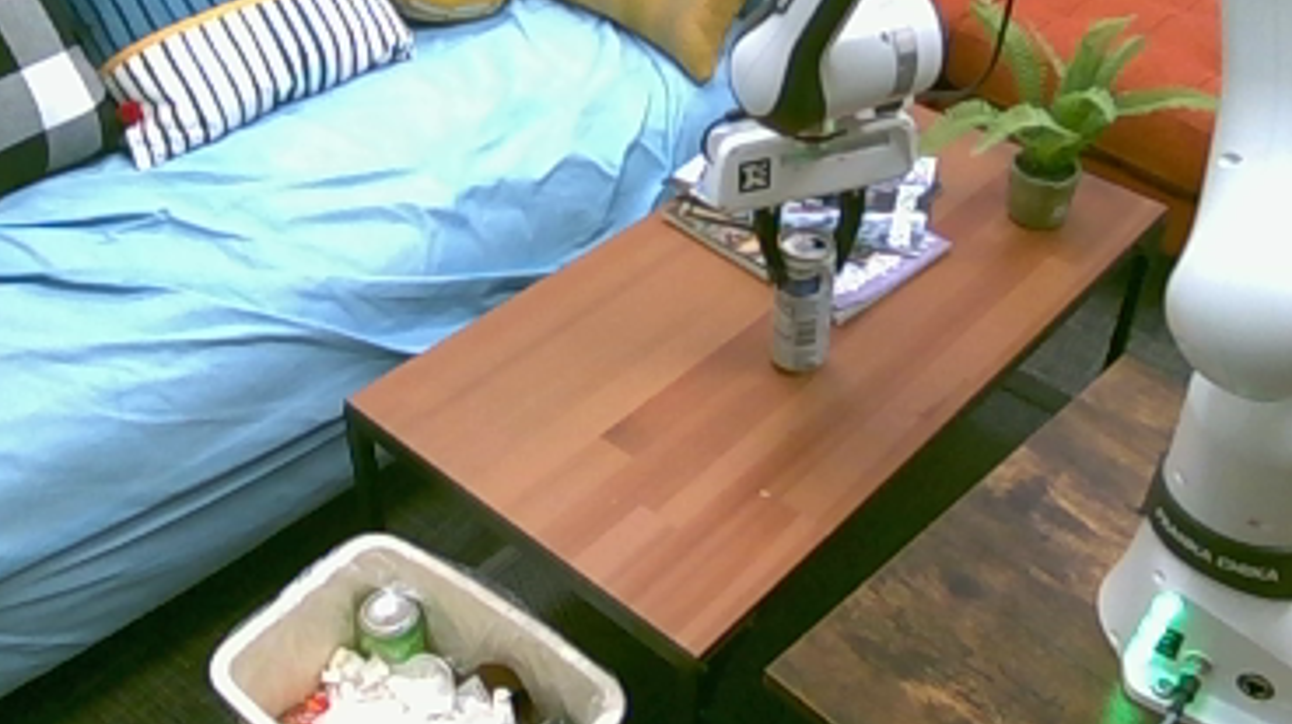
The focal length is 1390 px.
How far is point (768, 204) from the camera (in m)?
1.260
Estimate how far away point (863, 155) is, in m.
1.263
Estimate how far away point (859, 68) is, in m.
1.065
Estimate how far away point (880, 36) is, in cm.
107.3
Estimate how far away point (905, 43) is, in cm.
108.0
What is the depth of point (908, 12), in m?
1.087
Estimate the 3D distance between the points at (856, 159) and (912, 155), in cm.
5.6
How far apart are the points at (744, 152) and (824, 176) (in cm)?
8.9
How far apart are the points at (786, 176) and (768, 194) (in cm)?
2.2
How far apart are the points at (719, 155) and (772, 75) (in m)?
0.182
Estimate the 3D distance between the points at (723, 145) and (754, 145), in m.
0.028
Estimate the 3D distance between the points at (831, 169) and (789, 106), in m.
0.219
